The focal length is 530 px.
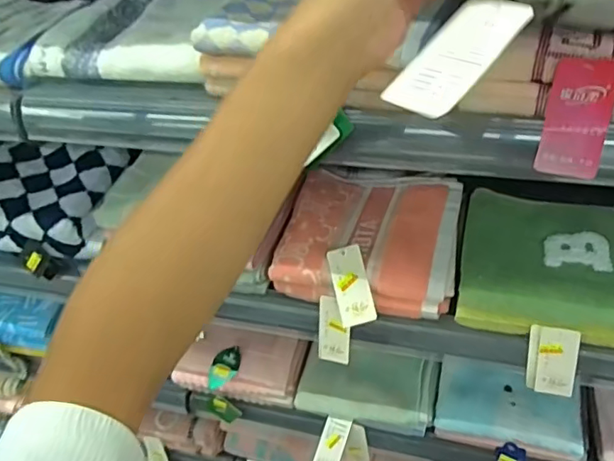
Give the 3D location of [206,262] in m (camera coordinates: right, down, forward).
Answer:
(-0.053, 0.018, 0.296)

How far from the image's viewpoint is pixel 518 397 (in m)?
0.655

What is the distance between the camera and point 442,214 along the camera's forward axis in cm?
57.4

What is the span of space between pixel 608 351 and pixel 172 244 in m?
0.428

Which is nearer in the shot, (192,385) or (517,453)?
(517,453)

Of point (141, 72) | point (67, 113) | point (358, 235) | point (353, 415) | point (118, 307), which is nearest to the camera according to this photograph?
point (118, 307)

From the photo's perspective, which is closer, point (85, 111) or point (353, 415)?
point (85, 111)

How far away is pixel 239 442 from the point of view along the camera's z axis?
97.1cm

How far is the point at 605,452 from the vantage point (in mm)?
596

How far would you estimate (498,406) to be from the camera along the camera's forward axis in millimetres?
661

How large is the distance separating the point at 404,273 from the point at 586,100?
10.16 inches

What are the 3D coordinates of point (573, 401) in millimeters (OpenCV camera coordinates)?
(350, 225, 650)

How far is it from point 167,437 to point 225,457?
11.1 centimetres

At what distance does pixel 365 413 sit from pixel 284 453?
0.288 m

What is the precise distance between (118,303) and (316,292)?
0.308 meters

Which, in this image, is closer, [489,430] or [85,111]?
[85,111]

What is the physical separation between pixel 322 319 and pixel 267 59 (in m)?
0.358

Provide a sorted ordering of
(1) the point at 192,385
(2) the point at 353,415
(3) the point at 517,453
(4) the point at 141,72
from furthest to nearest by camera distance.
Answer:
(1) the point at 192,385
(2) the point at 353,415
(3) the point at 517,453
(4) the point at 141,72

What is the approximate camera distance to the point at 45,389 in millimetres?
284

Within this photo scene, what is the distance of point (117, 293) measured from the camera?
281 mm

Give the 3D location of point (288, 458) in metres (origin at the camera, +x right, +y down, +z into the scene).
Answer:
(-0.029, 0.405, 0.933)

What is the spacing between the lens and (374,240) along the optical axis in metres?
0.570

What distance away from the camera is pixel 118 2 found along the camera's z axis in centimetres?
56.3
